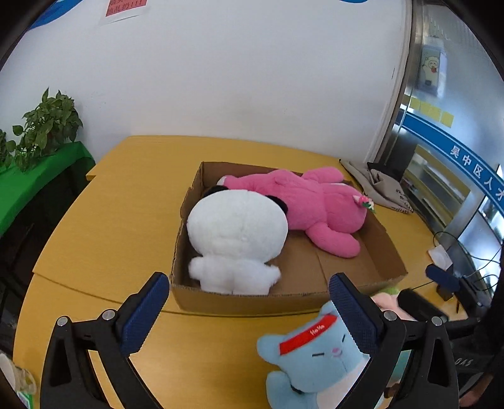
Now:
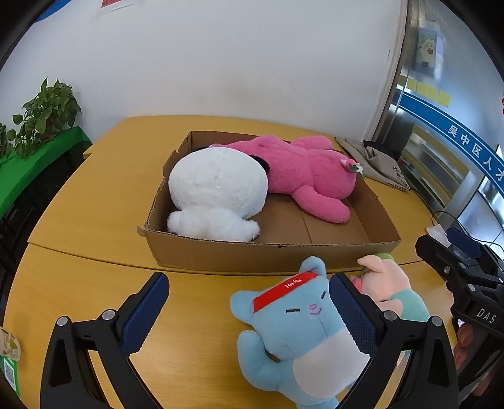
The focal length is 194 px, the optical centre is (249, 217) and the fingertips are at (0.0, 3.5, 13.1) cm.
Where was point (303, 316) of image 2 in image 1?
[327, 359]
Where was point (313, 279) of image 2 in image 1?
[334, 323]
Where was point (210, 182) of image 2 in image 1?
[236, 235]
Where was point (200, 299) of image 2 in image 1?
[225, 341]
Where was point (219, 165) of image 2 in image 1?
[244, 215]
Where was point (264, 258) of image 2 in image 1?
[286, 303]
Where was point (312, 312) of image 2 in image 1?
[335, 354]
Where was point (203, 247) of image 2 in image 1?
[232, 300]
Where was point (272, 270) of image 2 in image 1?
[292, 310]
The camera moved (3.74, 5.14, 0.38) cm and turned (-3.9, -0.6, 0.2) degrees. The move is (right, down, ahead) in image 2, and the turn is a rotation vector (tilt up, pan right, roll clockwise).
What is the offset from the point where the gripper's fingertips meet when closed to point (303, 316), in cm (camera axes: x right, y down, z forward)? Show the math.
Match in image 1: (327, 359)
Lens distortion: too large to triangulate
Estimated depth ≈ 17.1 cm
Right of the camera ≈ 5.5 cm
Down from the camera ≈ 10.0 cm
Offset = (right, down, depth) - fingertips = (5.5, 10.0, 17.1) - (0.0, 3.5, 13.1) = (5.5, 6.5, 4.0) cm
Is that point where the fingertips would close? no
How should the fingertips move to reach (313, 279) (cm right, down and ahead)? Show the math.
Match in image 1: (334, 323)
Lens distortion: too large to triangulate
Estimated depth ≈ 20.8 cm
Right of the camera ≈ 7.5 cm
Down from the camera ≈ 7.2 cm
Offset = (right, down, depth) - fingertips = (7.5, 7.2, 20.8) - (0.0, 3.5, 13.1) = (7.5, 3.7, 7.7) cm
Is that point where the fingertips would close? no
